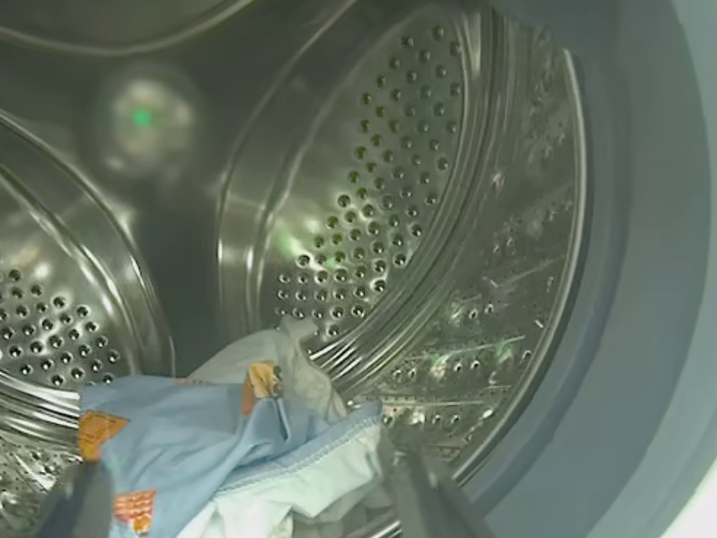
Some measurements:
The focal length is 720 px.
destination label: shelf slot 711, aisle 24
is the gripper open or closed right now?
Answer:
it looks open, with its two fingers spread apart at the bottom of the view.
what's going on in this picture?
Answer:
a gripper is reaching into a shiny metal washing machine drum, where some light blue and white fabric with orange patches lies at the bottom.
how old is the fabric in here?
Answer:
i can't tell its age from a photo.
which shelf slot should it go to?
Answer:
slot 711
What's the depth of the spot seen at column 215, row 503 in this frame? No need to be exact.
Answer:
0.27 metres
